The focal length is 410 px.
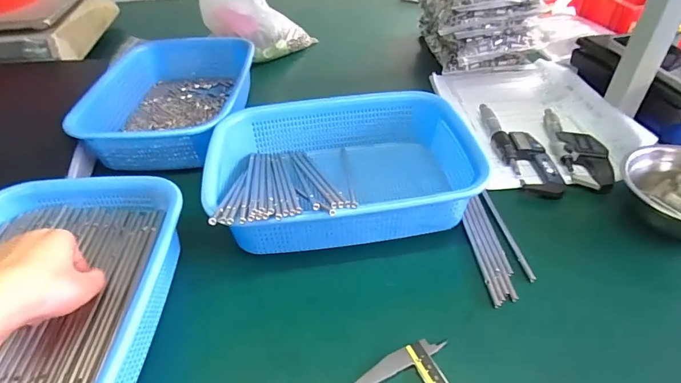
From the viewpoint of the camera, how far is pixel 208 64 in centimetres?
70.1

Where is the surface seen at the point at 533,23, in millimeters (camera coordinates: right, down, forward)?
(304, -263, 641)

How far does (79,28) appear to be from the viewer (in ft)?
2.456

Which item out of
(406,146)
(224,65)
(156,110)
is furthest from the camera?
(224,65)

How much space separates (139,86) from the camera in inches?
25.69

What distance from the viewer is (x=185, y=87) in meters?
0.683

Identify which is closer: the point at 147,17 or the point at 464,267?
the point at 464,267

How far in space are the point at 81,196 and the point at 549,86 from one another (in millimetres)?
644

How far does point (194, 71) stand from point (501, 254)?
579mm

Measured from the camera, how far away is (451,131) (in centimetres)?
47.6

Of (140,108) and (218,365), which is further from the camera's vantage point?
(140,108)

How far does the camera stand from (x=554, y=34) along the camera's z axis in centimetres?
71.6

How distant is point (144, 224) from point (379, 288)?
24.5 cm

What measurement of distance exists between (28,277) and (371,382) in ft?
0.840

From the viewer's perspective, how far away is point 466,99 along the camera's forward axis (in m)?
0.630

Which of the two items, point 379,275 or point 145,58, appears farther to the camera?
point 145,58

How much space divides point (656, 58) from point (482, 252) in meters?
0.302

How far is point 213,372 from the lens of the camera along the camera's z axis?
34.3 centimetres

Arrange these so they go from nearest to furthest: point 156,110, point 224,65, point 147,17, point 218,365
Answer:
point 218,365 → point 156,110 → point 224,65 → point 147,17

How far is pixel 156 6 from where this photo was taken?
0.944 m

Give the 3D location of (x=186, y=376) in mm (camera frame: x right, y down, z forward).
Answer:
(-127, 153, 338)

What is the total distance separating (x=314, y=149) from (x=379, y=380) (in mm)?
306

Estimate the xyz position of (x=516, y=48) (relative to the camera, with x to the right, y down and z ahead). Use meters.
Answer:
(0.279, -0.227, 0.647)
